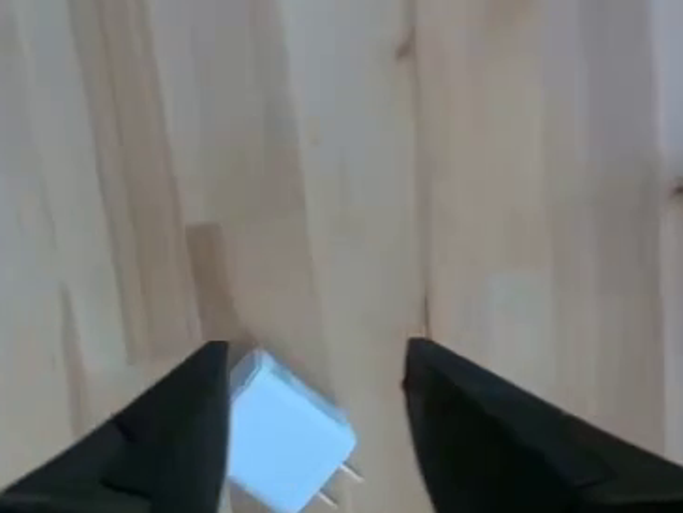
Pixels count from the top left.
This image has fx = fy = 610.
How far must the arm move sideways so the gripper is aligned with the small white plug block at pixel <285, 431>? Roughly is fine. Don't use digits. left six millimetres
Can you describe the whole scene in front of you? I see a pale wooden surface with visible planks and a few dark knots. A small white or pale blue plug adapter with two metal prongs lies near the bottom, beside my left black gripper finger. The rest of the surface in view is bare.
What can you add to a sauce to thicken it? A cornflour and water slurry.
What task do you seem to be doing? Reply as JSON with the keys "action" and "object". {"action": "pick up", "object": "plug adapter"}
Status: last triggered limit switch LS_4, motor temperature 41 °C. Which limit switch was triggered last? The last limit switch triggered was LS_4.
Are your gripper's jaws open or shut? They are open.
